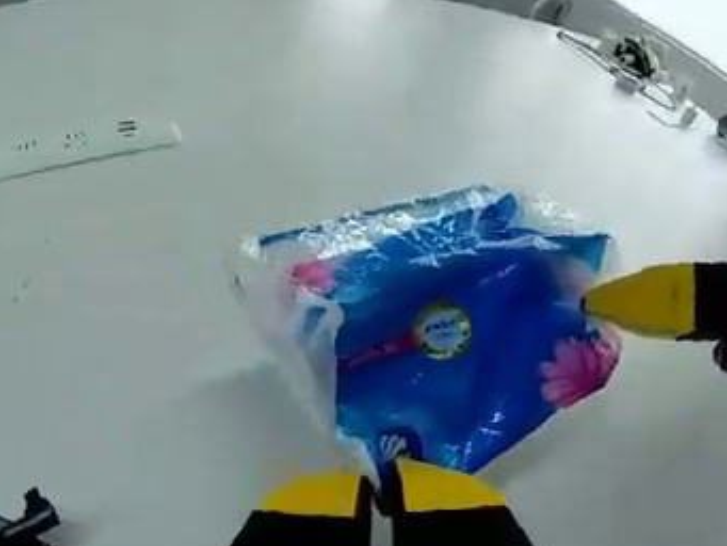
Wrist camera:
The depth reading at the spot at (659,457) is 20 centimetres.
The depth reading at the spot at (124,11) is 50 centimetres.
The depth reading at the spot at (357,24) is 60 centimetres.
